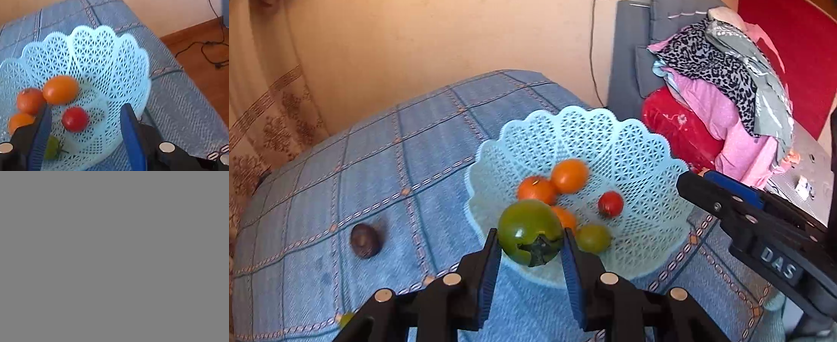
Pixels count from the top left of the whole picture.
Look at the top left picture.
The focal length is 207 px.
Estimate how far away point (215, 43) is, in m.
1.247
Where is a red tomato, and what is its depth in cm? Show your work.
Location: (74, 119)
Opposite edges: (61, 119), (89, 119)
Span in pixels = 89 - 61 = 28 px
True span: about 2.9 cm
Distance = focal length * true span / span in pixels = 207 * 2.9 / 28 = 21.4 cm
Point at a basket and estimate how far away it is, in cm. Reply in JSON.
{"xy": [106, 56], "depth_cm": 26.1}
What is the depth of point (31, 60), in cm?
29.8
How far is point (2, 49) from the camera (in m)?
0.461
